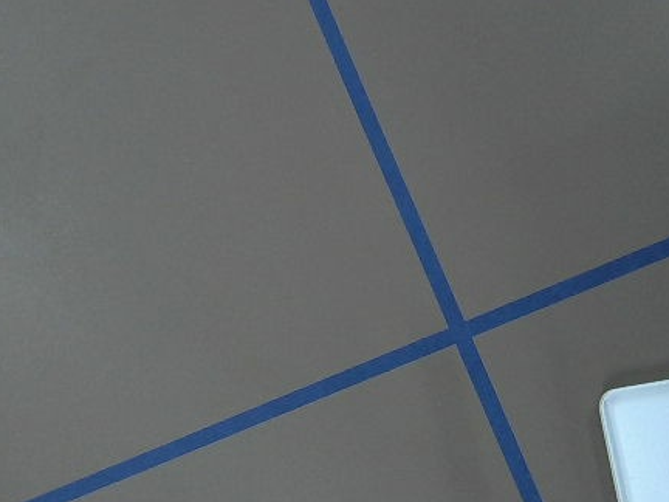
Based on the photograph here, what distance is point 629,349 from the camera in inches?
15.94

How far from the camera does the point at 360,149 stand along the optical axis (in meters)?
0.439

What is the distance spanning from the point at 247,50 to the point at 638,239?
0.855 ft

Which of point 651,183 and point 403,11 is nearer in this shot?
point 651,183

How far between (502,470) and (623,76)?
238 mm

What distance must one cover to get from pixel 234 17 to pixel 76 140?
12.7 centimetres

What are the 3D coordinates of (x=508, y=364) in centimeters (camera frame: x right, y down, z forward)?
(10.0, 6.6, 41.3)

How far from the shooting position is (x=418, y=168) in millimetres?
433

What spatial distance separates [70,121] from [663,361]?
0.388 meters

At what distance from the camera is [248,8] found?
46.0cm

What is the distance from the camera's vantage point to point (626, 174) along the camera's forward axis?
0.417m

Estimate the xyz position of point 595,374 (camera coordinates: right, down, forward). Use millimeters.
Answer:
(148, 70, 406)

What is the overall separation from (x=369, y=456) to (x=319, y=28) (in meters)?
0.261

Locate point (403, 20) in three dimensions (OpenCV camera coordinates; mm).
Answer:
(42, -139, 445)

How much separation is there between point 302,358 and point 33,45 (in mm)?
271

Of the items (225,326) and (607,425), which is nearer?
(607,425)

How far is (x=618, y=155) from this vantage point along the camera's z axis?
1.373 feet

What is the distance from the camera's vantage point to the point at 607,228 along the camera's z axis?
41.4 cm

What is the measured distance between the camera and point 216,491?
0.426 m

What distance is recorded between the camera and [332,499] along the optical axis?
1.368 ft

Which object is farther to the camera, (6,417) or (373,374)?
(6,417)
